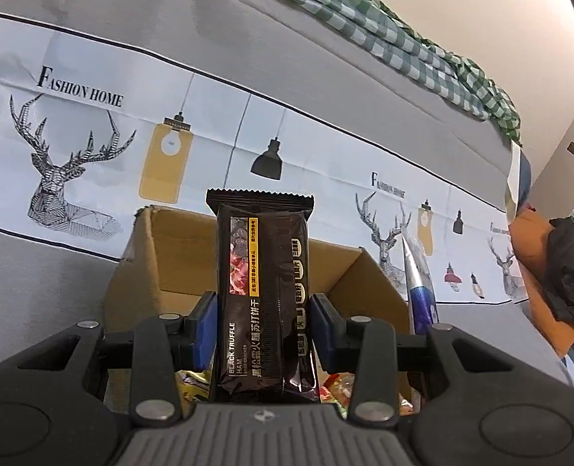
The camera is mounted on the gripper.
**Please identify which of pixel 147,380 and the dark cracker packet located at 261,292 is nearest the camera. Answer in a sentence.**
In this photo, of pixel 147,380 and the dark cracker packet located at 261,292, the one closer to the camera is pixel 147,380.

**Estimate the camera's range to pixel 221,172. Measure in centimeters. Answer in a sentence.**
Along the camera's viewing axis, pixel 221,172 is 56.7 centimeters out.

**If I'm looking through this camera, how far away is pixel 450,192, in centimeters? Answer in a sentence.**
Along the camera's viewing axis, pixel 450,192 is 93.2 centimeters out.

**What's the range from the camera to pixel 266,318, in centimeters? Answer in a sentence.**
Pixel 266,318 appears at a camera distance of 13.9 centimeters.

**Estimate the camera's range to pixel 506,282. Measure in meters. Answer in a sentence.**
In camera coordinates, pixel 506,282 has a depth of 1.060 meters.

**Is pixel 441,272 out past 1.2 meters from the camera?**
Nope

